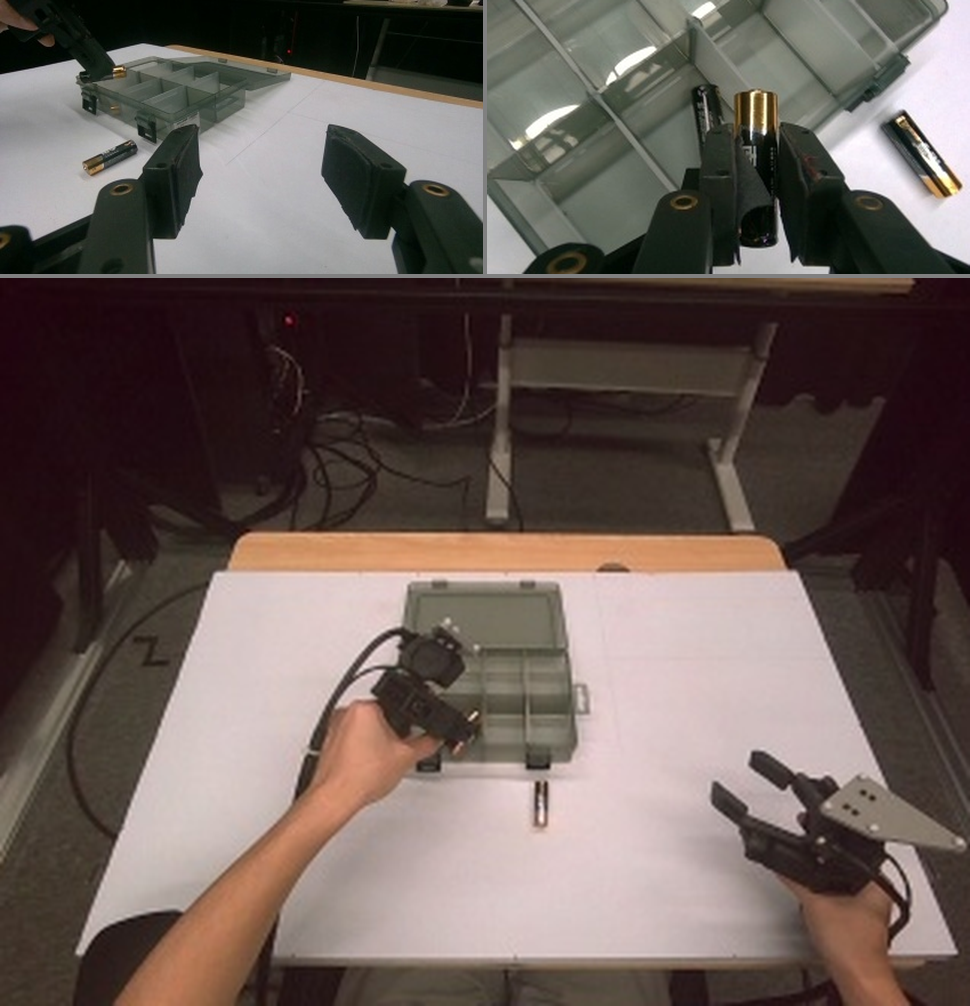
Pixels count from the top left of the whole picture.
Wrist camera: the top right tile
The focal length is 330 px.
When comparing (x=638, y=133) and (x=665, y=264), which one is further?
(x=638, y=133)

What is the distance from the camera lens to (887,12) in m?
0.172

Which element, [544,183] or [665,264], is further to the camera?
[544,183]

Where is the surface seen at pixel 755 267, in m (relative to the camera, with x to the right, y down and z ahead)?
(0.013, 0.063, 0.159)

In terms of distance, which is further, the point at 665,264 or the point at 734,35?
the point at 734,35

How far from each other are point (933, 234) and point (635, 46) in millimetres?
185

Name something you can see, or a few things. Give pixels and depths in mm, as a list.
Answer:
- loose battery (924,154): 165 mm

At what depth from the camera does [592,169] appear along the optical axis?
15.5cm

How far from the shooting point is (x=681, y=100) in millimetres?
166

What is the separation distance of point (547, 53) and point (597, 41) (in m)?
0.025

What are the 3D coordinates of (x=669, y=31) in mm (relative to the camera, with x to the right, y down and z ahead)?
(-29, -53, 163)

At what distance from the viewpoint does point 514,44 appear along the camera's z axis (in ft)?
0.522

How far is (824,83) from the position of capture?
0.577 ft

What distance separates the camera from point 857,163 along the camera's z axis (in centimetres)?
17.4

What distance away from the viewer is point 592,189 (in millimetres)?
154

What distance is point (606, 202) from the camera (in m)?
0.154

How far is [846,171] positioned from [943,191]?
0.049 m

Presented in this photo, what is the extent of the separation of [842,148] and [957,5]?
4.71 inches
